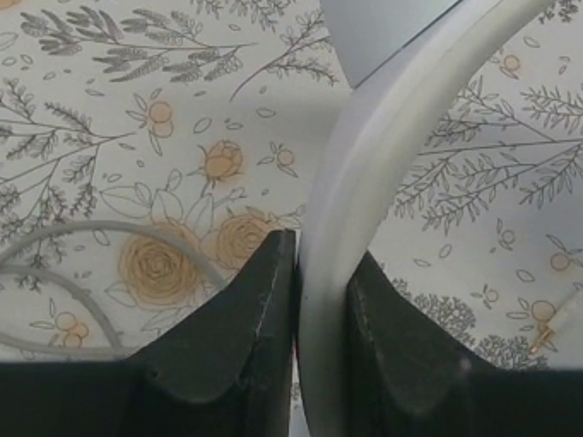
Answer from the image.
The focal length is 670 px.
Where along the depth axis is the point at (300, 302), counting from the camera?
Approx. 12.0 centimetres

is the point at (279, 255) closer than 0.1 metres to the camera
No

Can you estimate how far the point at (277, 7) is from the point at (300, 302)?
Approx. 23.2 centimetres

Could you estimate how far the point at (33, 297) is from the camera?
Approx. 32.2 centimetres

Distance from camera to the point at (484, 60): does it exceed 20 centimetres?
No

